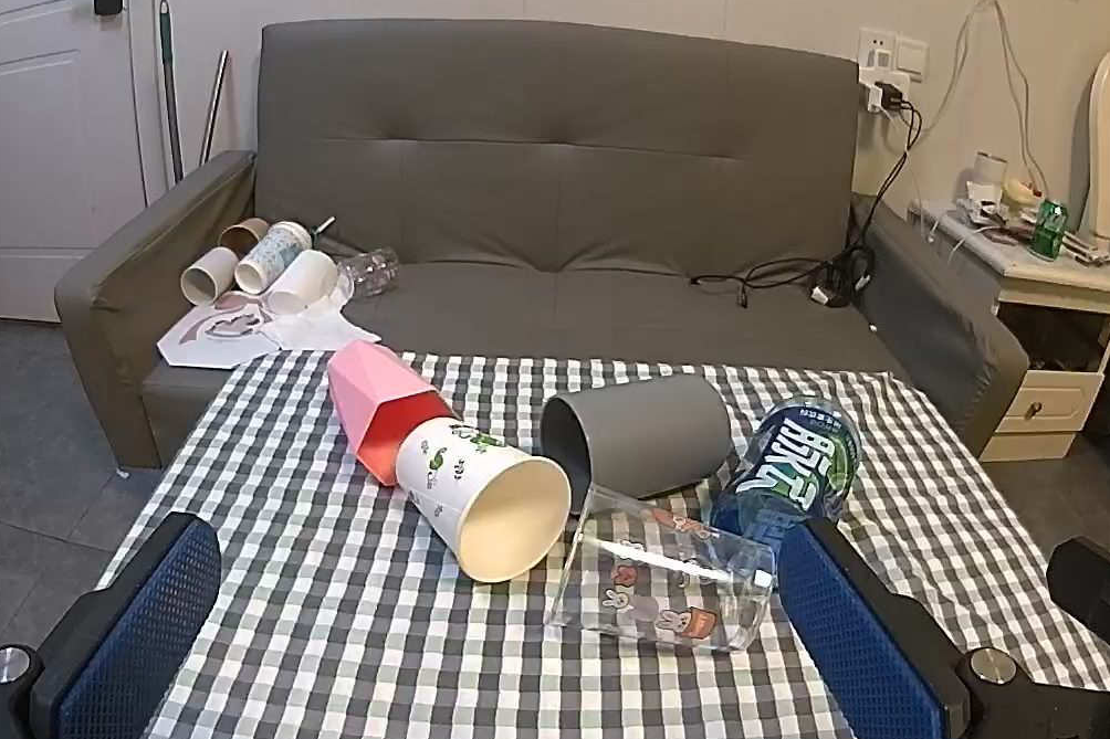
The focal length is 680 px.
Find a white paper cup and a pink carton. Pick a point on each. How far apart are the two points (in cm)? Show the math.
White paper cup: pixel (495, 500), depth ~ 31.8 cm
Pink carton: pixel (385, 401), depth ~ 37.9 cm
Difference in the image plane ~ 7.5 cm
Depth difference = 37.9 - 31.8 = 6.1 cm
Straight-line distance = sqrt(difference in the image plane**2 + depth difference**2) = sqrt(7.5**2 + 6.1**2) = 9.7 cm
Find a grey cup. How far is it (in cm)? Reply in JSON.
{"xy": [642, 436], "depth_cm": 36.4}
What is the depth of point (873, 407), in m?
0.486
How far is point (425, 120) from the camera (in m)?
1.177
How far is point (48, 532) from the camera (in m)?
0.951
